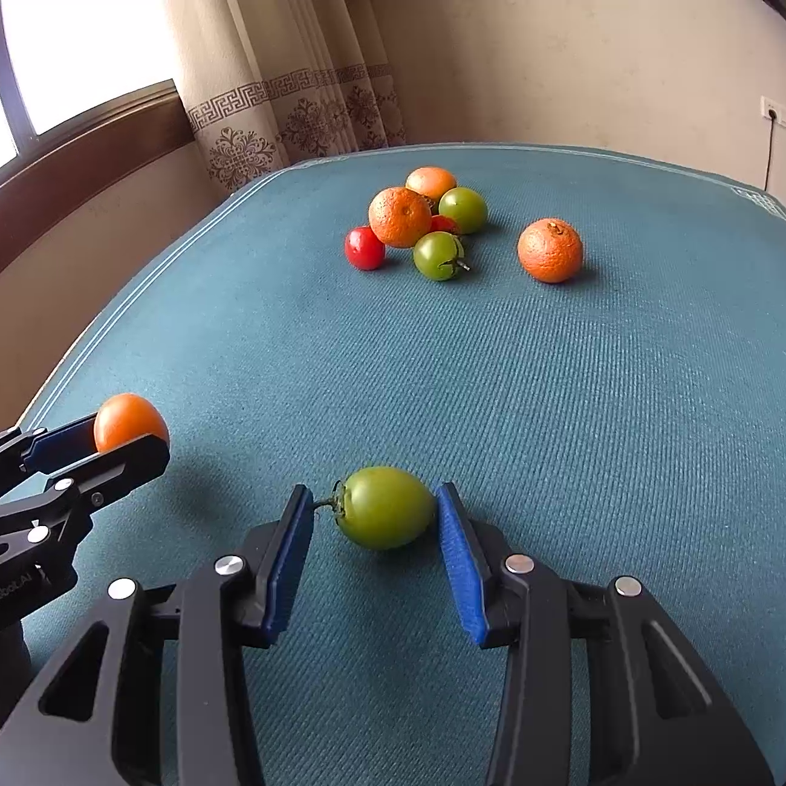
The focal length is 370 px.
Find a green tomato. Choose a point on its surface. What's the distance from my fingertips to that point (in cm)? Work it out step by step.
Where the fingertips would meet: at (377, 502), depth ≈ 12.9 cm
Green tomato: at (387, 506), depth ≈ 10.7 cm
Ahead = object depth - fingertip depth = 10.7 - 12.9 = -2.2 cm
Right of the fingertips ≈ 0.3 cm
Down from the fingertips ≈ -0.5 cm
Straight-line distance = √(ahead² + right² + down²) = √((-2.2)² + 0.3² + (-0.5)²) = 2.3 cm
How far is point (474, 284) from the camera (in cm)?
20.0
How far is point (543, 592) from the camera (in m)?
0.064
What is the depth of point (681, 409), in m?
0.119
